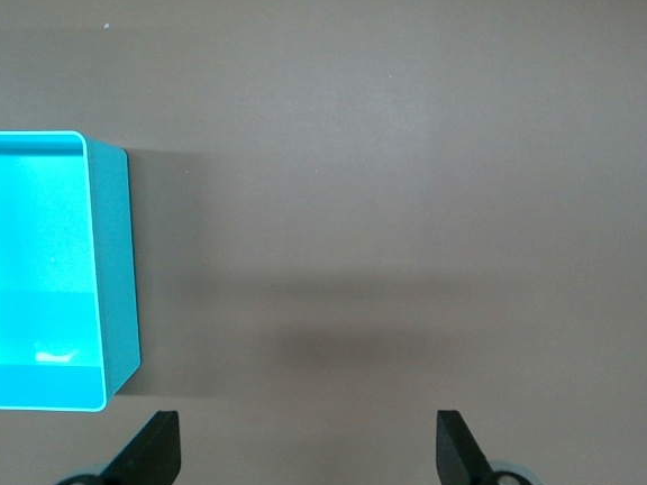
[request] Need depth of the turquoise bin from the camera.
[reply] About 0.535 meters
